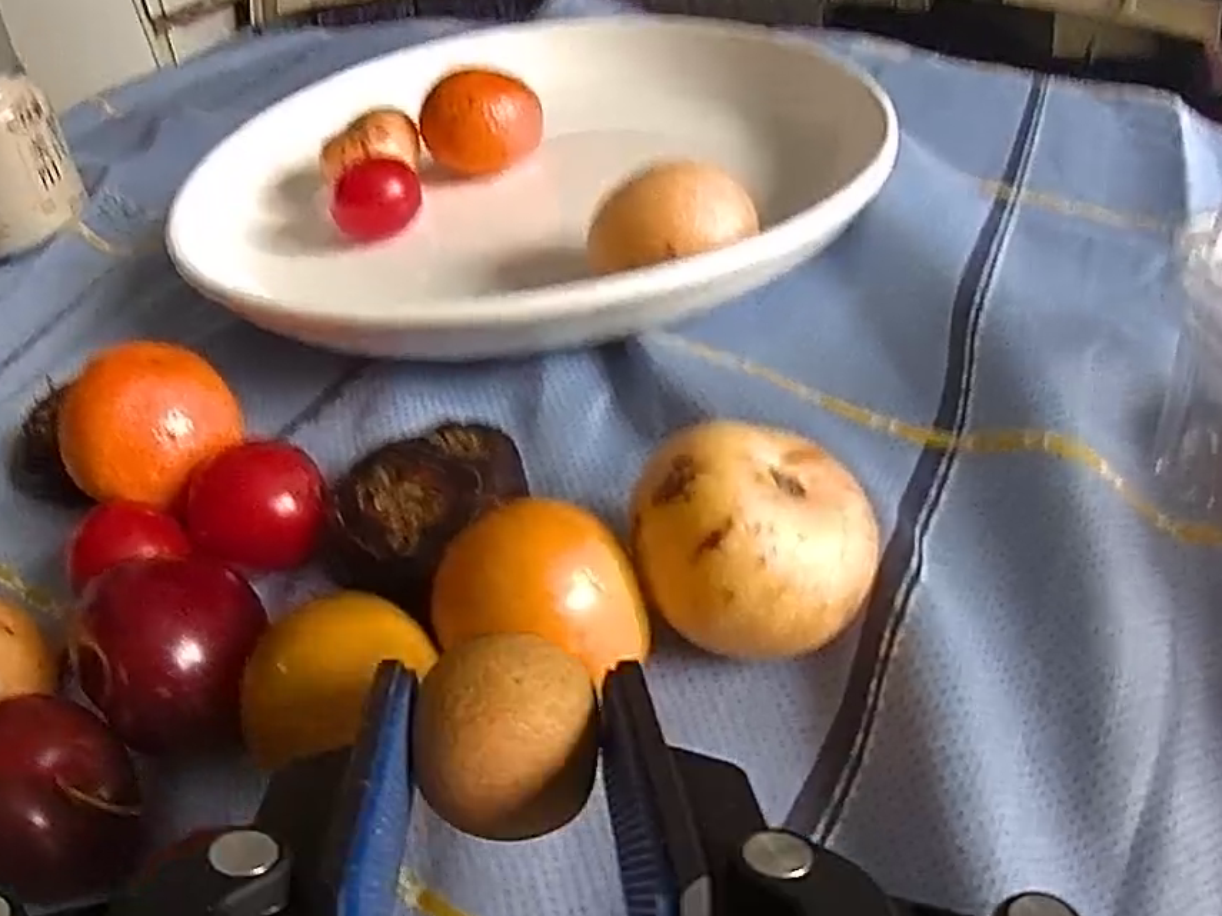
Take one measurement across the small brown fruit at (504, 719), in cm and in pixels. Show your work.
Real span ≈ 2.8 cm
Edge pixels: (504, 633), (504, 840)
Span in pixels = 840 − 633 = 207 px
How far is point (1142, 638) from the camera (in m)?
0.139
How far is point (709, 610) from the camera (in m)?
0.143
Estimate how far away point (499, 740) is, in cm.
10.4
